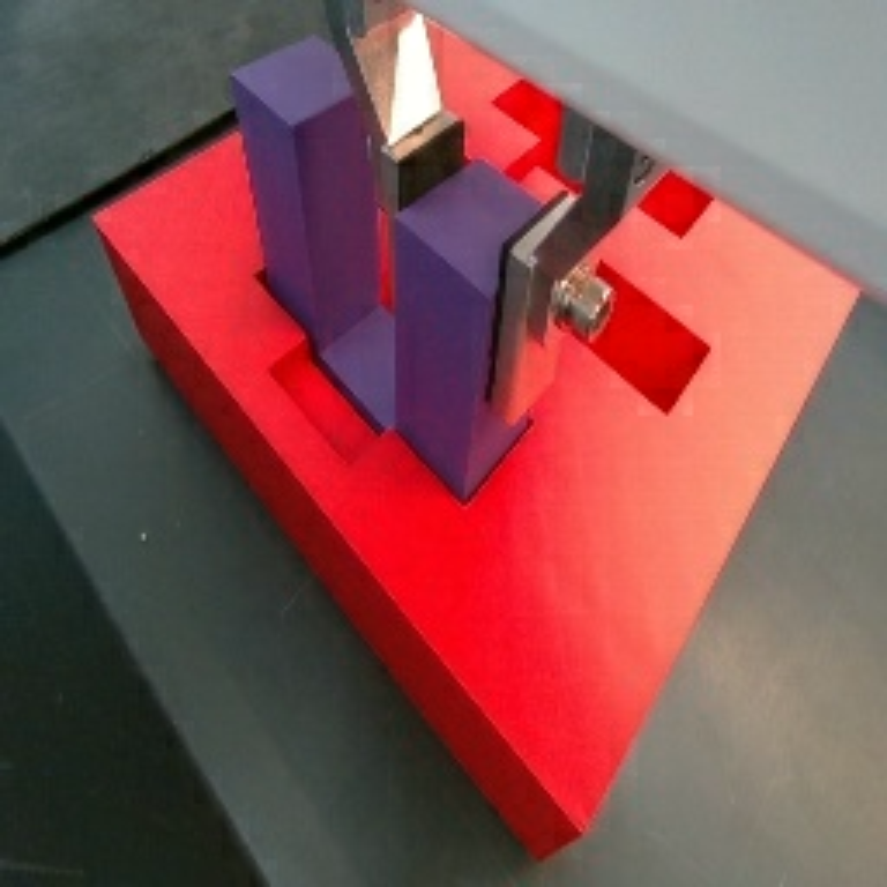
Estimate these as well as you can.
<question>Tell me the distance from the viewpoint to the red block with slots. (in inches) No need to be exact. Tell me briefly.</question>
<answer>Somewhere near 6in.</answer>
